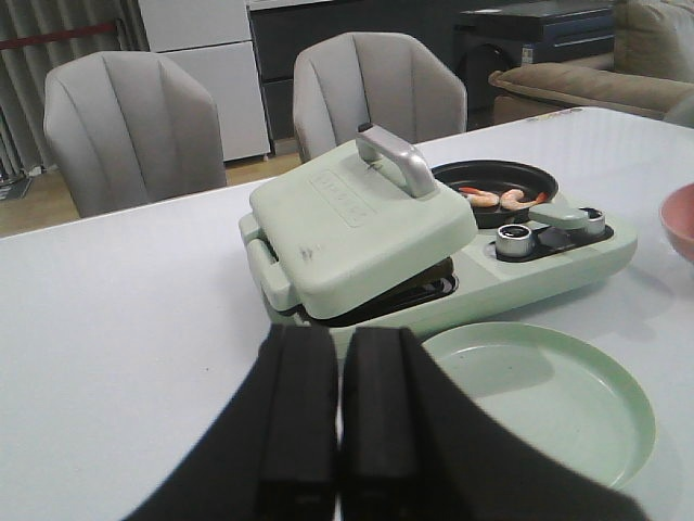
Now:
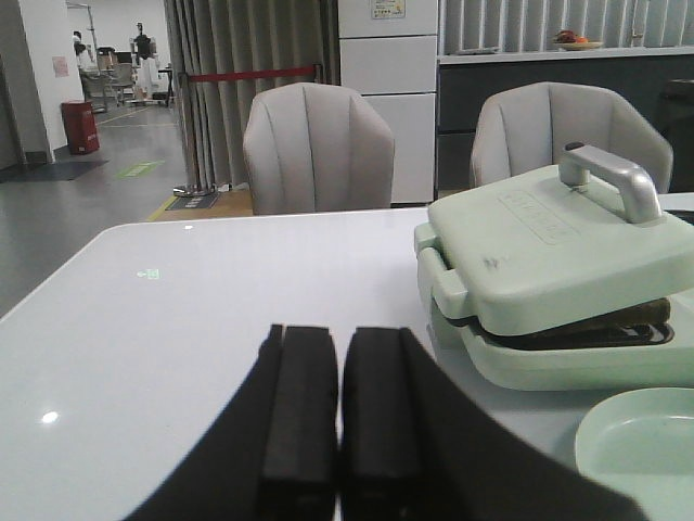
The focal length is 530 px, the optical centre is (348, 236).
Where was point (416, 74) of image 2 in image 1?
[227, 24]
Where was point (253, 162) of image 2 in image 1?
[60, 149]
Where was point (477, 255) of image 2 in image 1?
[295, 247]
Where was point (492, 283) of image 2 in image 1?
[309, 275]
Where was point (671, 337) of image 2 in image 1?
[457, 285]
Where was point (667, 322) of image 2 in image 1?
[453, 273]
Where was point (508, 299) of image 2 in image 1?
[323, 287]
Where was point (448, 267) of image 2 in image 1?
[274, 258]
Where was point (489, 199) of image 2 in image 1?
[302, 182]
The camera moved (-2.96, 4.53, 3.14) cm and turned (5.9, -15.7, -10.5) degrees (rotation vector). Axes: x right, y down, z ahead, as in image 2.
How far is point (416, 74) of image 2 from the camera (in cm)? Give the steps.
Match in image 1: (227, 24)
Lens distortion: small
Corrected for the turn = (227, 24) rotated by (-5.9, 15.7, 10.5) degrees = (409, 83)
Parallax in y = 83 - 74 = 9 px, too small to triangulate
Estimated depth: about 318.3 cm
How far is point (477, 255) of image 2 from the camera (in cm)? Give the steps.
Match in image 1: (295, 247)
Lens distortion: small
Corrected for the turn = (295, 247) rotated by (-5.9, 15.7, 10.5) degrees = (435, 306)
Parallax in y = 306 - 255 = 51 px
Pixels from centre = 306 - 236 = 70 px
Depth = (focal length * move down - pixels from centre * move ahead) / parallax = (530 * 4.53 - 70 * 3.14) / 51 = (2400.9 - 219.8) / 51 = 2181.1 / 51 = 42.8 cm
